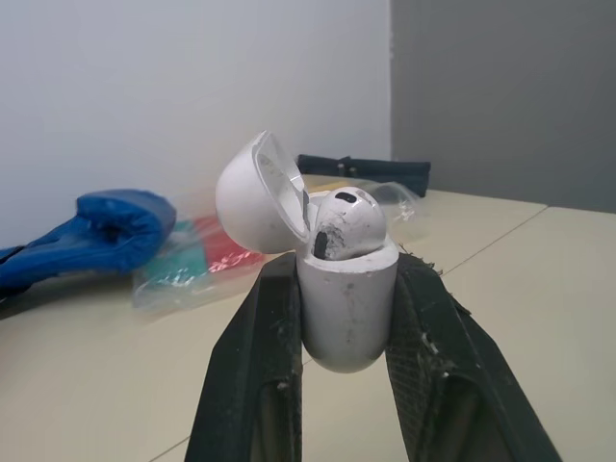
Which has more distance from the camera: pixel (100,198) or the white earbud case at (346,317)? Reply in plain English.
Pixel (100,198) is deeper.
distance camera pixel (352,362)
Answer in cm. Reply in plain English.
8 cm.
17 cm — is pixel (178,438) closer than that to the camera? Write 1 for yes and 0 for no.
0
How far away from the viewer does pixel (360,326) sit (cm)? Reply in plain English.
Around 7 cm.
depth of pixel (394,385)
Answer in cm. Reply in plain English.
Maybe 8 cm.
